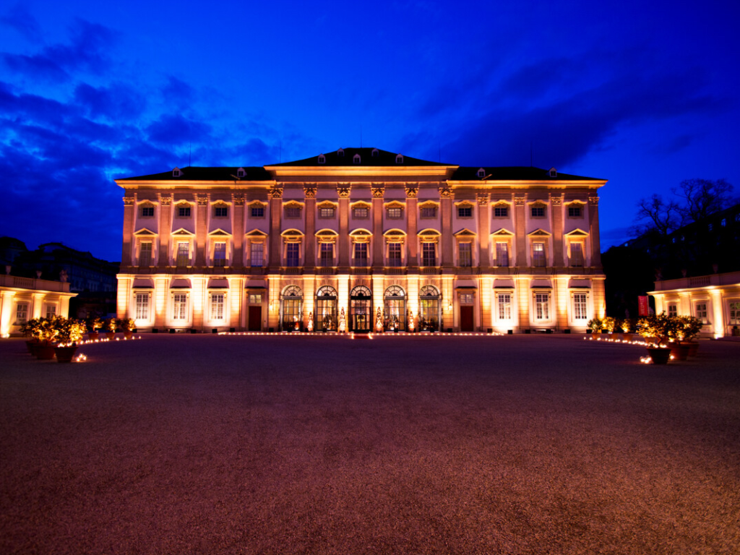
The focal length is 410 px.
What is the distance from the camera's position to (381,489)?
3879mm

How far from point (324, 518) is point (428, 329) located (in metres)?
34.0

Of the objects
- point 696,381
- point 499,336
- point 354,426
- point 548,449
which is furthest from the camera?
point 499,336

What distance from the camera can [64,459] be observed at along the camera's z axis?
4625mm

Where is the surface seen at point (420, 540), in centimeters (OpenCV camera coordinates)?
(38, 196, 306)

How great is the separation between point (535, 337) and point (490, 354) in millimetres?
15500

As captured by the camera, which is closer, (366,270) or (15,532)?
(15,532)

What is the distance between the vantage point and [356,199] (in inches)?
1519

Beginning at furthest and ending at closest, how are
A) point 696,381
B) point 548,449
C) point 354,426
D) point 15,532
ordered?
1. point 696,381
2. point 354,426
3. point 548,449
4. point 15,532

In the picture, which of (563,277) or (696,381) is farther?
(563,277)

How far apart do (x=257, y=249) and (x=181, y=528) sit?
123 ft

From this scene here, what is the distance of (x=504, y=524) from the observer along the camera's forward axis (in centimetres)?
328

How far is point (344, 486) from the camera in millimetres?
3936

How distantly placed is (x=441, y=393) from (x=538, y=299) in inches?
1306

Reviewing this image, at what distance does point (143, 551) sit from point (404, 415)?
4.18 metres

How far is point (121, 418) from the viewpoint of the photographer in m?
6.35

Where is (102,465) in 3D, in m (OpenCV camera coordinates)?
(-2.92, 2.05, 4.46)

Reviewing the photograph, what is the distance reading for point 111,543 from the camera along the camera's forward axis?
3027 millimetres

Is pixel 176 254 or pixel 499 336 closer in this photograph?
pixel 499 336

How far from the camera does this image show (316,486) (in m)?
3.96

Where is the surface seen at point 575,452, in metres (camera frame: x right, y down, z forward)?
(2.45, 2.08, 4.88)

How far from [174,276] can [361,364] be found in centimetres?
3144

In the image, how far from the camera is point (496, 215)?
39031mm
